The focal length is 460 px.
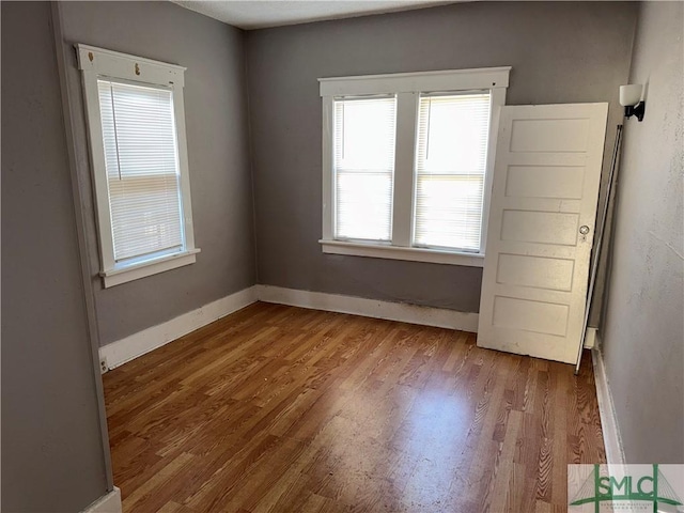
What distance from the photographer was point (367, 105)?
155 inches

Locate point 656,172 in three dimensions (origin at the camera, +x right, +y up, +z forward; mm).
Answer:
(1394, 372, 2027)

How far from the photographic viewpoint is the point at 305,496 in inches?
79.6

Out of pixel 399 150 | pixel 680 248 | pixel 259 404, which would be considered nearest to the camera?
pixel 680 248

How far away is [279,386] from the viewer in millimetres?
2996

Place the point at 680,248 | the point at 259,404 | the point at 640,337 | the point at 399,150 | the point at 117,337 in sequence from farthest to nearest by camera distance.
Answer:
the point at 399,150
the point at 117,337
the point at 259,404
the point at 640,337
the point at 680,248

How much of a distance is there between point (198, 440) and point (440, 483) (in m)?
1.25

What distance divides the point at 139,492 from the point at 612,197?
3.46m

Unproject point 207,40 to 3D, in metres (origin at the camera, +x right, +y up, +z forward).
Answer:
(-1.13, 1.82, 3.84)

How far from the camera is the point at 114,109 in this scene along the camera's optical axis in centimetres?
308

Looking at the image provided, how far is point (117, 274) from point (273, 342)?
1.28 m

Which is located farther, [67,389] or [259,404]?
[259,404]

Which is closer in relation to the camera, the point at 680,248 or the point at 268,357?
the point at 680,248

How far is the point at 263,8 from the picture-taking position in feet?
11.8

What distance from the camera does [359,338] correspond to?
150 inches

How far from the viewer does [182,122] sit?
3637 millimetres

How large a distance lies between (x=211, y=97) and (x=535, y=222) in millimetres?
2844

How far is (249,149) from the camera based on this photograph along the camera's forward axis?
447 centimetres

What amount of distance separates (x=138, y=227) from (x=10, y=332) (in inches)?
80.2

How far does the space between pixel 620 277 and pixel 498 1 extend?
218cm

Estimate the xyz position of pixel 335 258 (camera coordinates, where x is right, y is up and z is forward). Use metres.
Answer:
(-0.07, -0.02, 4.37)

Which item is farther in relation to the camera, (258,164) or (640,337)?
(258,164)

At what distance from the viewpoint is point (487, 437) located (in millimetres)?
2451
